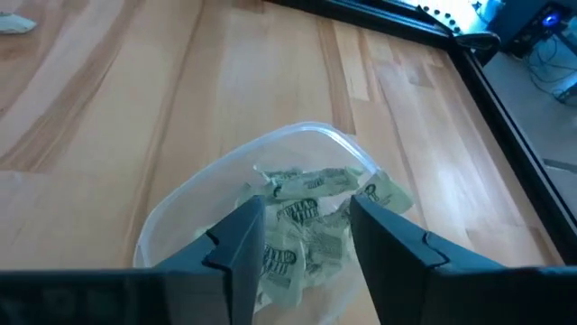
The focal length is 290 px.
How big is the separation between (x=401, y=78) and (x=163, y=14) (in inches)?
10.86

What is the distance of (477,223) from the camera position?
0.829 ft

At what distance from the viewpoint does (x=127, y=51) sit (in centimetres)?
25.6

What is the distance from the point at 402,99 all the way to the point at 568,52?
3.473 m

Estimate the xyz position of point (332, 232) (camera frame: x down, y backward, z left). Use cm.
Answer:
(4.0, -16.5, -2.6)

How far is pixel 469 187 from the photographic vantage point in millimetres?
276

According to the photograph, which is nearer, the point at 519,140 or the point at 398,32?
the point at 519,140

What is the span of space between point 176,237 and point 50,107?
13.2 cm

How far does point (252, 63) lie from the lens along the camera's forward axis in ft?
0.961

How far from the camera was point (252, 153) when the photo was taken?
0.179 metres

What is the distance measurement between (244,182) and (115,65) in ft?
0.498

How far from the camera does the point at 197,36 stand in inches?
11.60

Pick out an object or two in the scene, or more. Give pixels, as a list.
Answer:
- clear tub (262,171)

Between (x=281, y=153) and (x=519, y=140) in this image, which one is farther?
(x=519, y=140)

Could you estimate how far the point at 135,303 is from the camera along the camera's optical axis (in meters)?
0.035

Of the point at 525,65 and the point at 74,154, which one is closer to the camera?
the point at 74,154

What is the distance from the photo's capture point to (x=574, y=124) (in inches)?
88.99

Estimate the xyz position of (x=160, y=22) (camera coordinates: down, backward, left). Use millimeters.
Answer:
(-139, -292, 125)
